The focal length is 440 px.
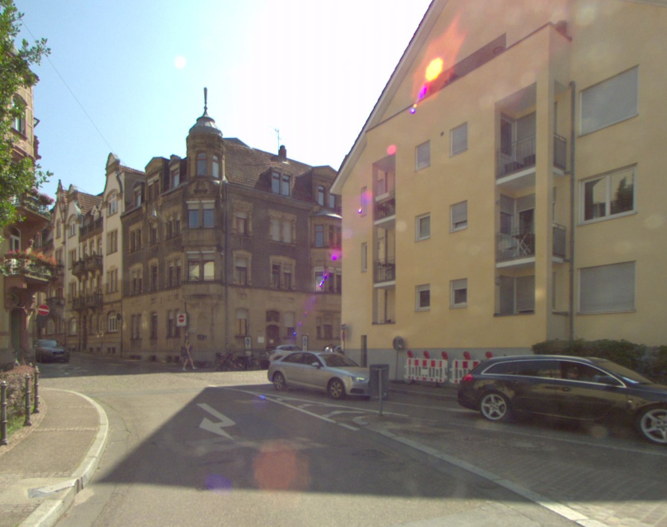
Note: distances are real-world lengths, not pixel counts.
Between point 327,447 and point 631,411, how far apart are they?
16.7 ft

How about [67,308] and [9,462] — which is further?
[67,308]

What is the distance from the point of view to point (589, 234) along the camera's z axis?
1501 centimetres

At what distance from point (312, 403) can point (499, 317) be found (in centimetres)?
724

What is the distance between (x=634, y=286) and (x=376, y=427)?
31.9 ft

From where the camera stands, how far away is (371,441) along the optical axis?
24.1 feet

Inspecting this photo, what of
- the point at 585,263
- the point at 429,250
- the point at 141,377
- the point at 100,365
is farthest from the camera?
the point at 100,365

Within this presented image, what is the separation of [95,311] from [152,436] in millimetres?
36215

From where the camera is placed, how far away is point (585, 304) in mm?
14733

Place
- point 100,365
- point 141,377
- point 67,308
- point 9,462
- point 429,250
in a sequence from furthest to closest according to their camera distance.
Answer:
point 67,308 > point 100,365 > point 141,377 > point 429,250 > point 9,462

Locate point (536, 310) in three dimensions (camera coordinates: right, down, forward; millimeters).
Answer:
(6065, 1513, 14279)

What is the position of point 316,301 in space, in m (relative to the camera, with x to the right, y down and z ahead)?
(-1.45, 2.91, 33.69)

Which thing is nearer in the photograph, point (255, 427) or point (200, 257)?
point (255, 427)

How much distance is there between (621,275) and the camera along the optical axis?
14200 mm

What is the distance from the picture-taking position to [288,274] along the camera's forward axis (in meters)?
32.9

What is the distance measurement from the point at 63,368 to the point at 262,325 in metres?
12.9

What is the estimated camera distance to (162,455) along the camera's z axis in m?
6.24

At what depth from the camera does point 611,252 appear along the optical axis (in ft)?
47.4

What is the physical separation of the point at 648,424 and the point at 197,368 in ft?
75.5

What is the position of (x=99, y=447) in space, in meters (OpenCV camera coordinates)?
(-3.71, 2.84, 6.19)

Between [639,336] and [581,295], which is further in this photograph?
[581,295]

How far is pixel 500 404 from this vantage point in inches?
360

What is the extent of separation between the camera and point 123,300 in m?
35.2
